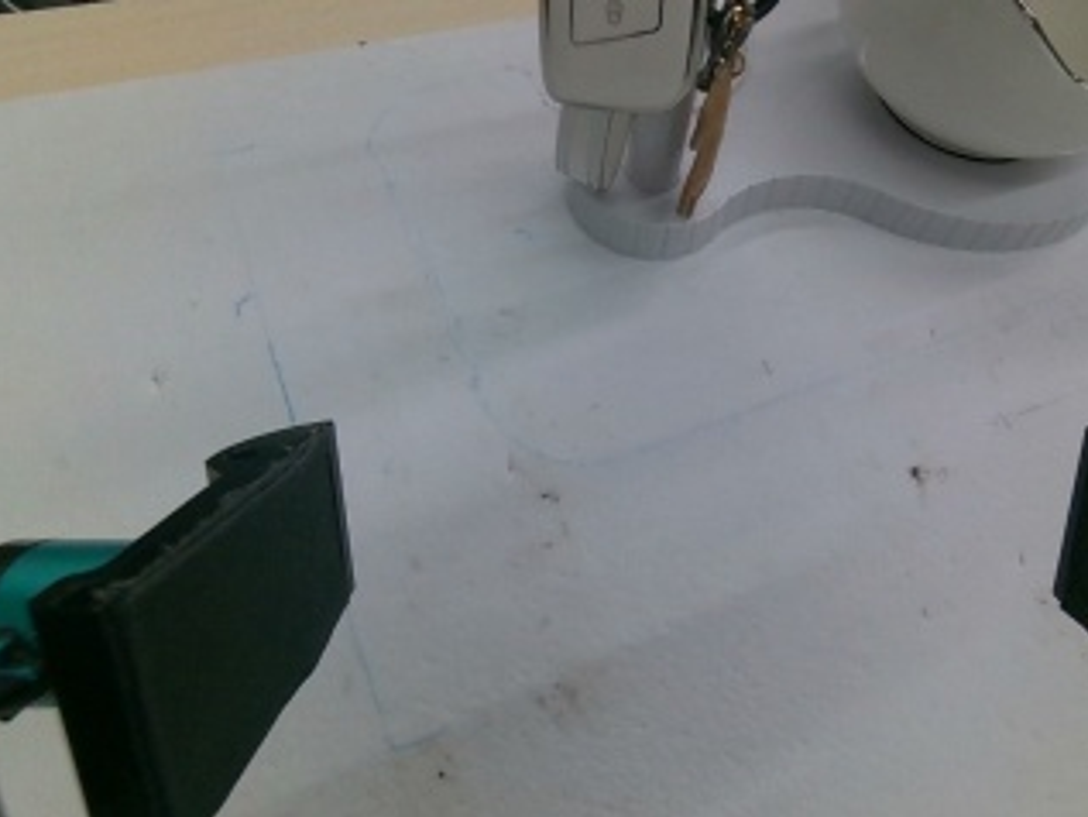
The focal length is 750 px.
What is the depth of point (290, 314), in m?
0.235
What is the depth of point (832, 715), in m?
0.196
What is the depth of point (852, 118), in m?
0.292
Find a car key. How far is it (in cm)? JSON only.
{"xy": [619, 42], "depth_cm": 18.8}
